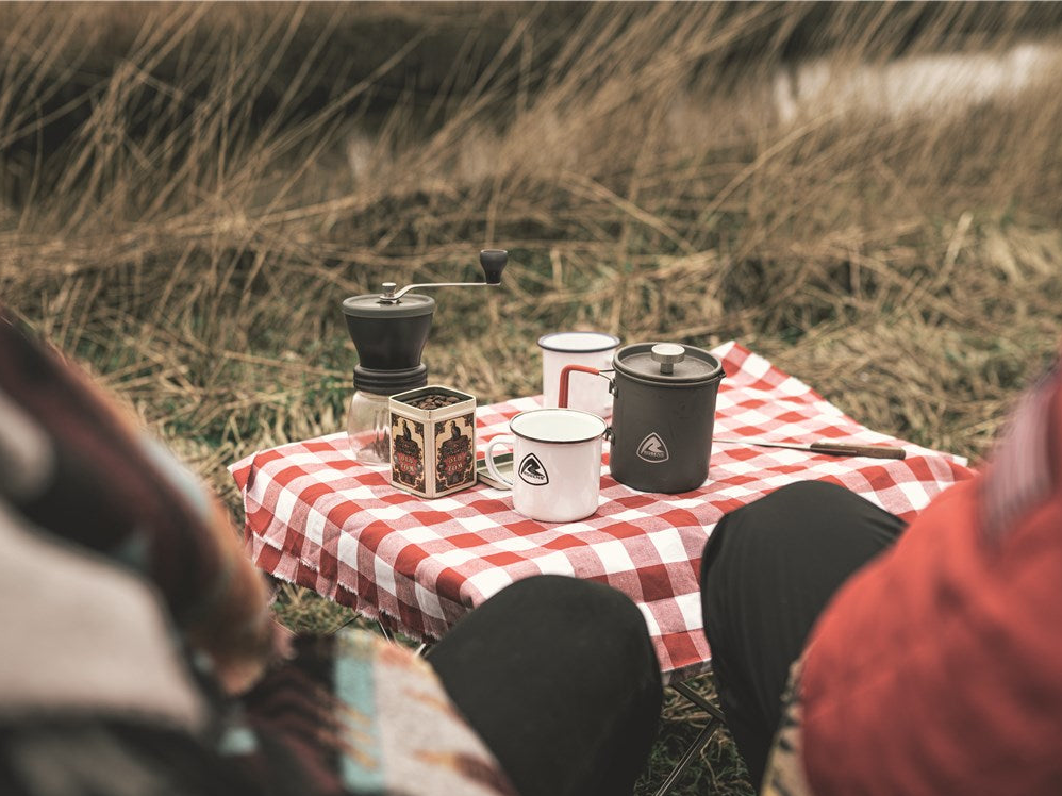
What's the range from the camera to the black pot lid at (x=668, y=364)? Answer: It's about 104.0 cm away.
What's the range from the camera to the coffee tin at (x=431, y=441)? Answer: It's about 105.3 cm away.
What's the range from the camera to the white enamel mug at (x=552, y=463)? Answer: It's about 100.8 cm away.
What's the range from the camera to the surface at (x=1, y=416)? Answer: It's about 53.0 cm away.
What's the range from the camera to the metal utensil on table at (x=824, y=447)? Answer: It's about 113.2 cm away.
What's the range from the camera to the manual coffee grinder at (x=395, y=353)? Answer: It's about 111.8 cm away.
